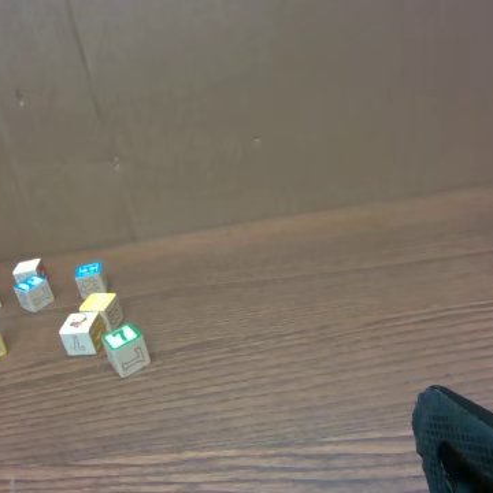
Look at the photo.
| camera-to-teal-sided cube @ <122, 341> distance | 0.38 meters |
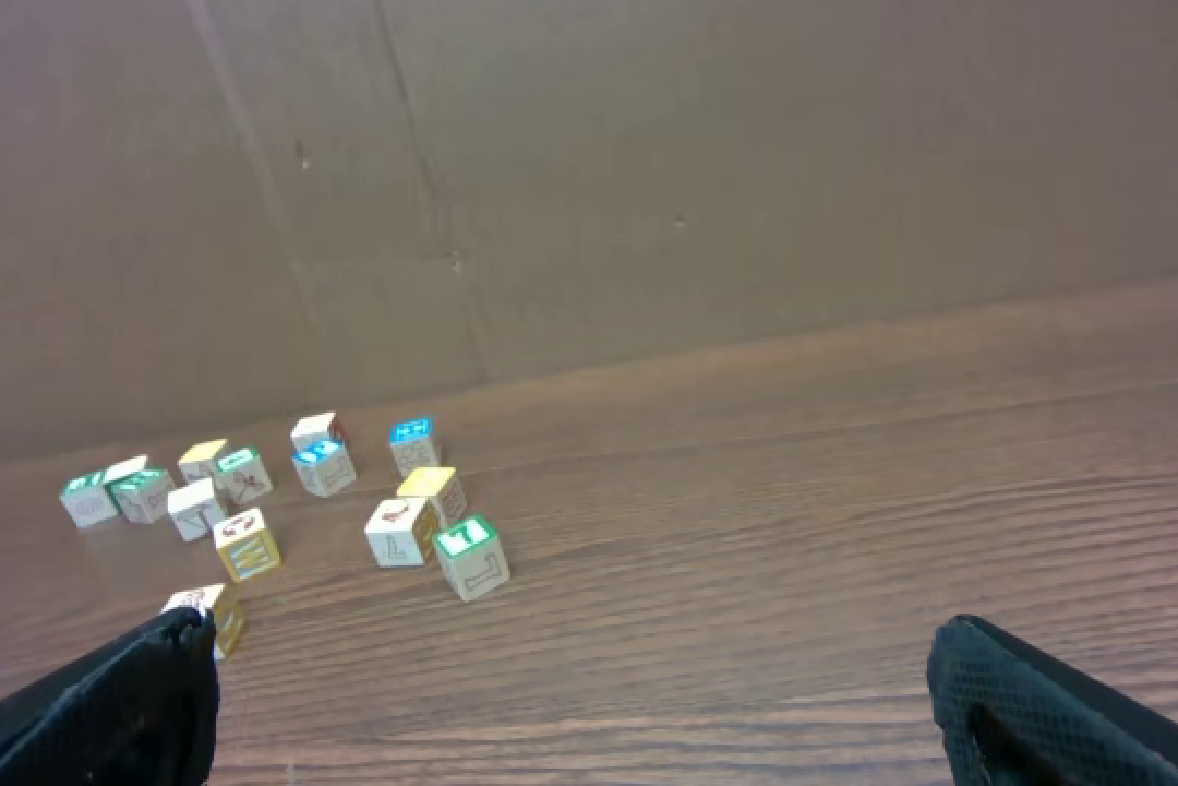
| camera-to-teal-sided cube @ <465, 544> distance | 0.38 meters |
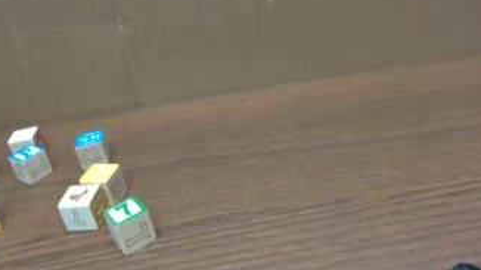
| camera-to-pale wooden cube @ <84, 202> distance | 0.42 meters |
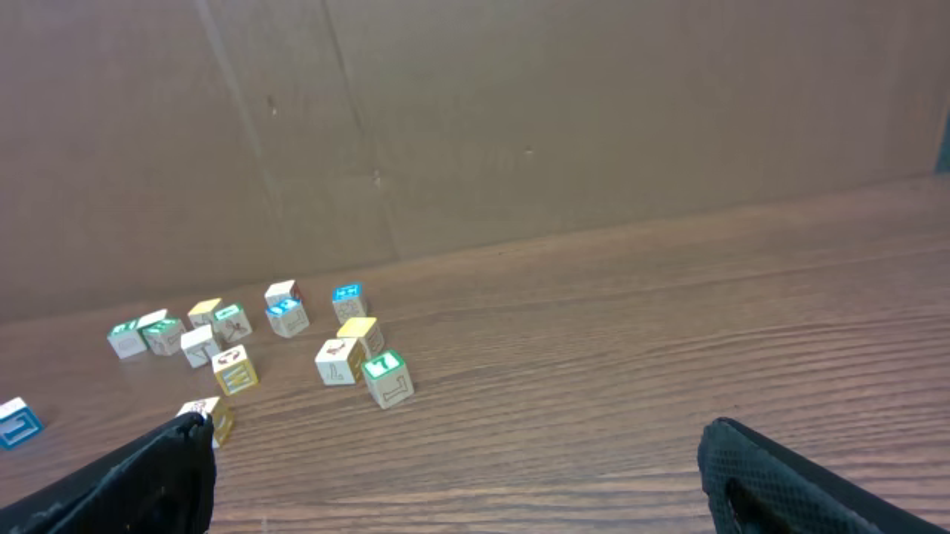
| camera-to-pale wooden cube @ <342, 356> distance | 0.42 meters |
